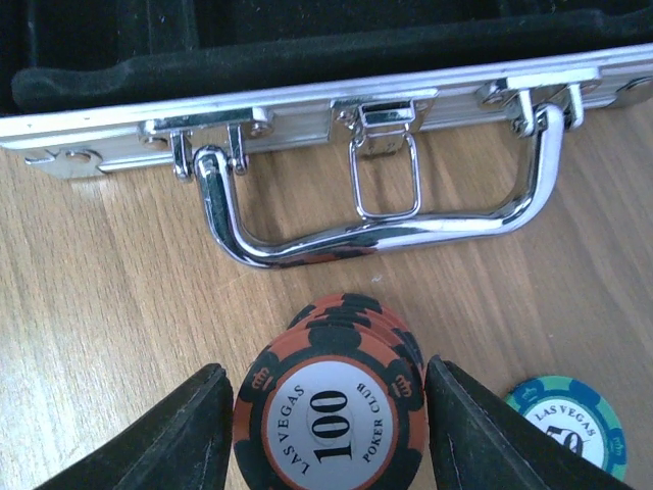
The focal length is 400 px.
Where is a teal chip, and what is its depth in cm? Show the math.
Location: (561, 405)
Opposite edges: (525, 382), (625, 448)
Size in pixels = √((625 − 525)² + (448 − 382)²) = 120 px
True size ≈ 3.5 cm
Depth = focal length × true size ÷ size in pixels = 400 × 3.5 ÷ 120 = 11.7 cm
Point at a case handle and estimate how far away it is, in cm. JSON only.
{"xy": [374, 235], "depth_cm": 11.9}
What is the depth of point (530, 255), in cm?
13.1
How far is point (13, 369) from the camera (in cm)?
11.8
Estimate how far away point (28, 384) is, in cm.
11.7
